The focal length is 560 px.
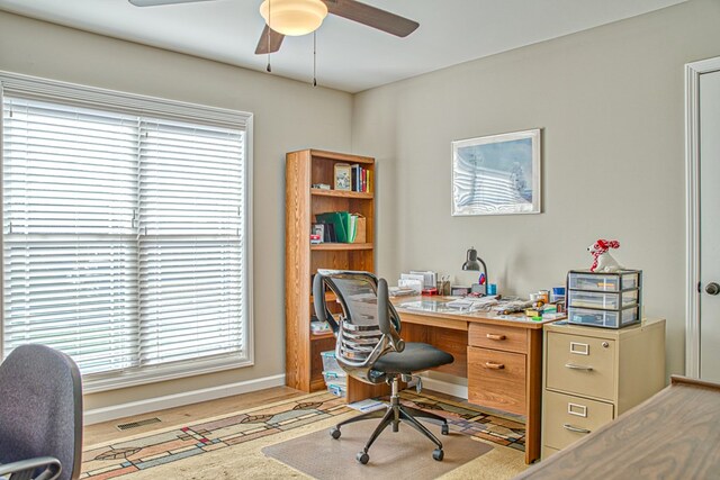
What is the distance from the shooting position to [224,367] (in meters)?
4.12

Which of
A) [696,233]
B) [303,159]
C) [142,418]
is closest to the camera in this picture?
[696,233]

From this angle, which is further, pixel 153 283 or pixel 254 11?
pixel 153 283

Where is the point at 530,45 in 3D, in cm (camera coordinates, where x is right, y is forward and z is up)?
(114, 371, 130)

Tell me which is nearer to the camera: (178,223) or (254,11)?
(254,11)

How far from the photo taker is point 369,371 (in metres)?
3.05

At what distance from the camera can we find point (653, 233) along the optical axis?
3178mm

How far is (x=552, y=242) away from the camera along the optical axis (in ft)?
11.9

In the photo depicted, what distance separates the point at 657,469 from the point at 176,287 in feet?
11.2

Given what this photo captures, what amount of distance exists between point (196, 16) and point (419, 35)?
1364 mm

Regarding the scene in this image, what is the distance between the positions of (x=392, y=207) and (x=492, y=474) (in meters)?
2.38

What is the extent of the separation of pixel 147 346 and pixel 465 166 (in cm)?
256

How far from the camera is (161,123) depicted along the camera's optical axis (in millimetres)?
3811

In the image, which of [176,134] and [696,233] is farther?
[176,134]

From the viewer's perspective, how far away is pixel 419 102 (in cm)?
444

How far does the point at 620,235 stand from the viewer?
3.32 metres

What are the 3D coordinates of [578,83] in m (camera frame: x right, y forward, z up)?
(1.37, 3.49, 0.98)

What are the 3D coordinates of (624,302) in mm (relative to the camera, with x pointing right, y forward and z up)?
(1318, 2771, -314)

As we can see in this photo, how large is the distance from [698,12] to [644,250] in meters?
1.31

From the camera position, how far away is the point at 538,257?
369 centimetres

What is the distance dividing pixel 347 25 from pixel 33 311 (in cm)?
253

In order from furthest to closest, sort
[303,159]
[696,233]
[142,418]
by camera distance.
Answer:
[303,159], [142,418], [696,233]

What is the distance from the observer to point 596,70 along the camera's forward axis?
11.2 feet
